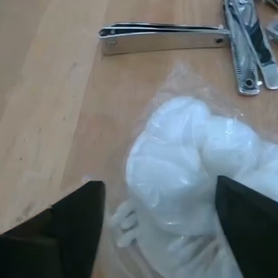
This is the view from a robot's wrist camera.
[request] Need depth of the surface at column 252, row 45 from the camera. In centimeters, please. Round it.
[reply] 15 cm.
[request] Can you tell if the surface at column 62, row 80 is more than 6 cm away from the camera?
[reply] Yes.
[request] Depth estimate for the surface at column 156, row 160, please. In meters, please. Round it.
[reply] 0.11 m.
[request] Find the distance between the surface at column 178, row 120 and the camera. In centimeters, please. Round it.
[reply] 12 cm.
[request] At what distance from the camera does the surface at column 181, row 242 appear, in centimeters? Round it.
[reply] 11 cm.
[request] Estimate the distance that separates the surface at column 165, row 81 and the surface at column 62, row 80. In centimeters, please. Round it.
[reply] 6 cm.
